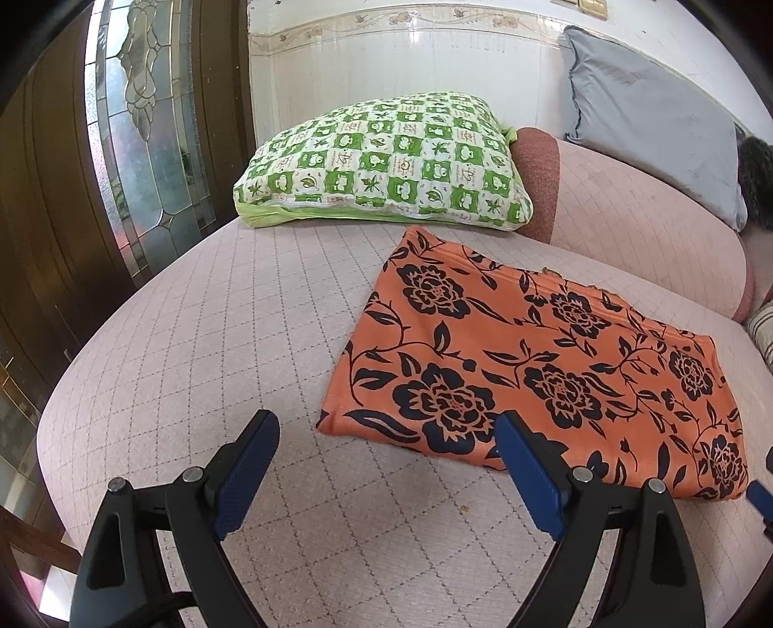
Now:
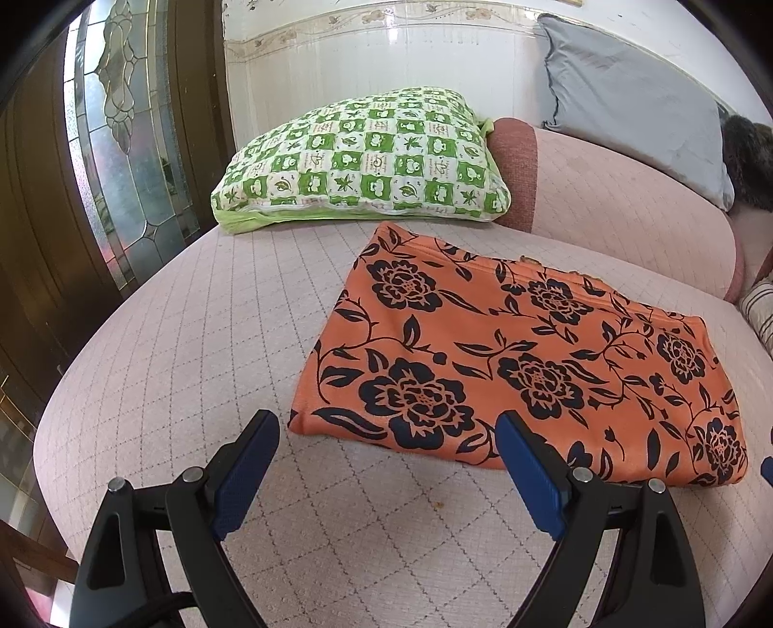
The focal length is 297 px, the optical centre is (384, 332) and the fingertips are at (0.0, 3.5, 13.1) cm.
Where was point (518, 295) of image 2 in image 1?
[540, 307]
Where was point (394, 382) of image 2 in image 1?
[426, 387]
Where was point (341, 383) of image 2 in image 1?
[375, 386]
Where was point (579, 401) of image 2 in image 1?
[598, 412]
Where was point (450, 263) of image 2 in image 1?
[476, 271]
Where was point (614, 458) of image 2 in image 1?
[628, 468]
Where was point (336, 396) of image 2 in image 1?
[369, 398]
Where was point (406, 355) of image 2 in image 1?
[437, 360]
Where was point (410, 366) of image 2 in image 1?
[441, 372]
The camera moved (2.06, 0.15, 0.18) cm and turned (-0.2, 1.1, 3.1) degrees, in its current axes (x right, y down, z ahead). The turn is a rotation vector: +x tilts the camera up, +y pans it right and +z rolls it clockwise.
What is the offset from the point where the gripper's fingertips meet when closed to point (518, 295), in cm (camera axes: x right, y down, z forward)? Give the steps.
Same point in image 1: (540, 307)
Lens distortion: too large to triangulate
Depth by eye ~ 29.8 cm
Right of the camera ~ 14.5 cm
Down from the camera ~ -4.0 cm
Offset = (right, down, depth) - fingertips = (14.5, -4.0, 29.8) - (0.0, 3.5, 13.1) = (14.5, -7.5, 16.7) cm
Between the fingers? no
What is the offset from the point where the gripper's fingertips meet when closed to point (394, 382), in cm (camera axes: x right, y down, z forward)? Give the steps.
Same point in image 1: (426, 387)
Lens distortion: small
With the camera's turn undone = (426, 387) rotated by (0.2, -1.1, -3.1) degrees = (423, 384)
Parallax in x = 423 - 394 = 29 px
Pixels from centre = 423 - 384 = 39 px
Depth = (focal length * move right - pixels from centre * move ahead) / parallax = (297 * 2.06 - 39 * 0.18) / 29 = (611.82 - 7.02) / 29 = 604.8 / 29 = 20.9 cm
Right of the camera = (x - centre x) * depth / focal length = (394 - 384) * 20.9 / 297 = 0.7 cm
Down from the camera = (y - centre y) * depth / focal length = (382 - 332) * 20.9 / 297 = 3.5 cm
Offset = (right, down, depth) - fingertips = (0.7, 3.5, 20.9) - (0.0, 3.5, 13.1) = (0.7, 0.0, 7.8) cm
Between the fingers? no
